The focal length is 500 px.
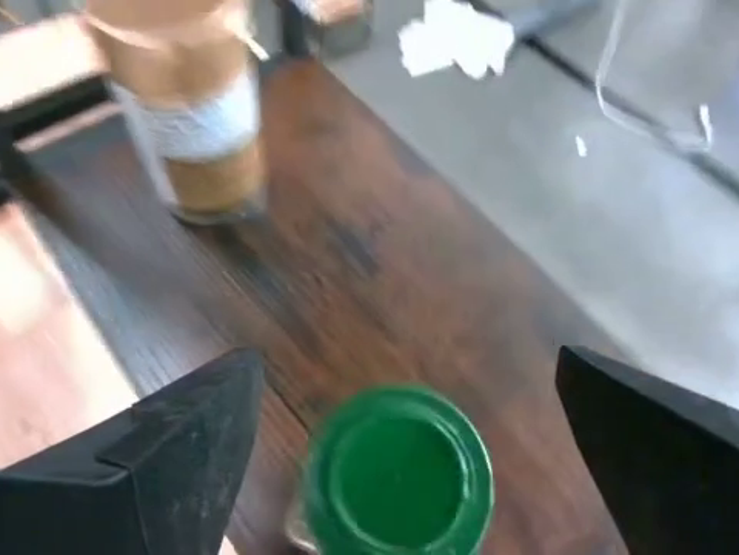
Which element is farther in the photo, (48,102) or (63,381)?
(48,102)

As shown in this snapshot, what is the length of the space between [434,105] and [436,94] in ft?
0.185

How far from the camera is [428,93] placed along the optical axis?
1.700 metres

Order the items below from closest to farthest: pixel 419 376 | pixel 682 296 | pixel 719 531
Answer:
pixel 719 531 → pixel 419 376 → pixel 682 296

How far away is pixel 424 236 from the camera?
0.277m

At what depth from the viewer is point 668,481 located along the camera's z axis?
0.072 metres

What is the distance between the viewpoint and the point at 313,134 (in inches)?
12.03

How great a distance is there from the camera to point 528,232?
1457 millimetres

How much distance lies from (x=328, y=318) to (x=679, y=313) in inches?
56.07

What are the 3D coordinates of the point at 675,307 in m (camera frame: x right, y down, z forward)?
(0.848, 0.083, 1.374)

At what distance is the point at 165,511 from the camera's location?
65 mm

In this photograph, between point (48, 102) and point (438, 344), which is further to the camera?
point (48, 102)

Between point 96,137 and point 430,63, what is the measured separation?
1665mm

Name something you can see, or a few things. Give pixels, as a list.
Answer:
- green-lidded jar (401, 472)

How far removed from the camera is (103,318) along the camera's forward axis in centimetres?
23.7

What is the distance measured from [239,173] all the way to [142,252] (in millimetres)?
67

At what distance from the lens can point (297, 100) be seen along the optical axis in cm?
31.8

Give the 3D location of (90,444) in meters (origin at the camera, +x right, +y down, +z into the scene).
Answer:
(-0.036, 0.021, 0.062)
